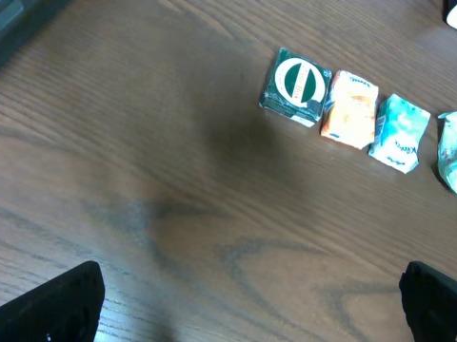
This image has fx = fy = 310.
the green pack at 297,85 width, estimated ... 6.2 centimetres
the green pack at 297,85 camera range ... 31.3 centimetres
